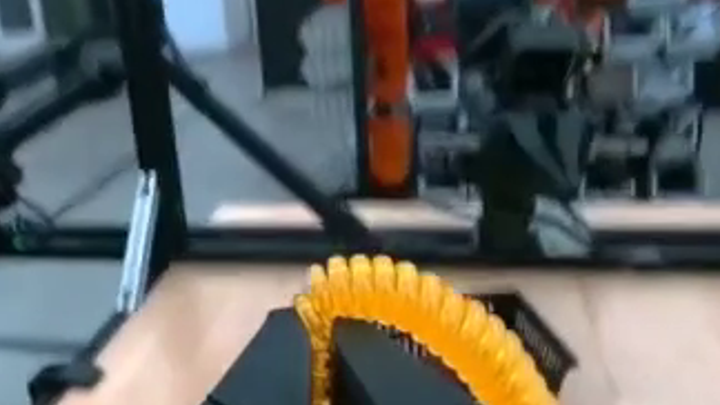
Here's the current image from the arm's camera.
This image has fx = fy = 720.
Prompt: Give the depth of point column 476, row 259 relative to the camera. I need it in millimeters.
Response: 746 millimeters

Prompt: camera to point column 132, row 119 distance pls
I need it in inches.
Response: 29.0 inches

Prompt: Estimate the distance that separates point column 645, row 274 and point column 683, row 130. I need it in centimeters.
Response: 165.9 centimeters

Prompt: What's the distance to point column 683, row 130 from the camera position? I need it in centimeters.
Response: 222.8 centimeters

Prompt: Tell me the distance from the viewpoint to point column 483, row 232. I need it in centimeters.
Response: 74.7 centimeters

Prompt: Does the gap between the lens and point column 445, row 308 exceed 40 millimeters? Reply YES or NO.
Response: YES

